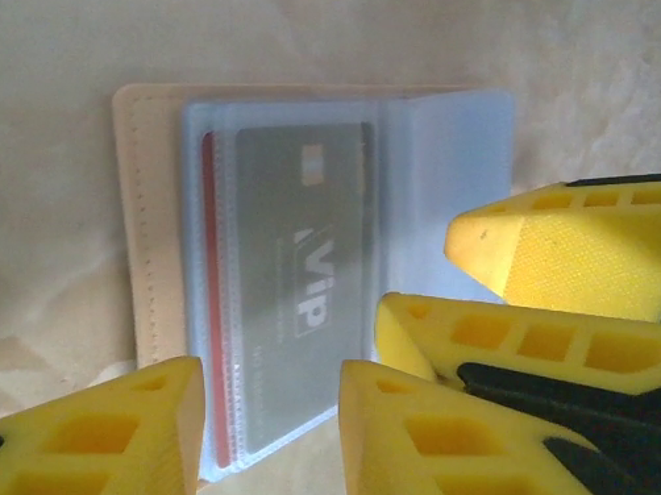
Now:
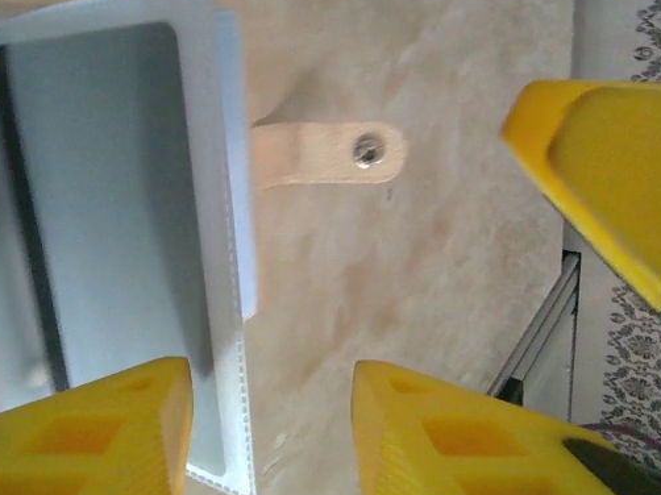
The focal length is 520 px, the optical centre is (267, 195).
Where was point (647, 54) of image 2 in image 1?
out of view
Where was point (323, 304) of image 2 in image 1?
hidden
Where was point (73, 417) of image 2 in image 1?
on the gripper
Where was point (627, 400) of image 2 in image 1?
out of view
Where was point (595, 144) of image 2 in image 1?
out of view
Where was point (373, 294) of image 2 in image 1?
hidden
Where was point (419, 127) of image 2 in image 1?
hidden
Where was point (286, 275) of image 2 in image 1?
hidden
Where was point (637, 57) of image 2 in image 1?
out of view
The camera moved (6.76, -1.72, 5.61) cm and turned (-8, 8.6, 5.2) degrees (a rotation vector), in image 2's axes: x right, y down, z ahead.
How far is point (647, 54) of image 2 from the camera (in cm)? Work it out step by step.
In image 1: out of view, so can't triangulate
Depth by eye ~ 47.3 cm
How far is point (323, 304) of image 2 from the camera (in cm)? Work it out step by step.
In image 1: hidden, so can't triangulate
Depth by eye ~ 22.0 cm
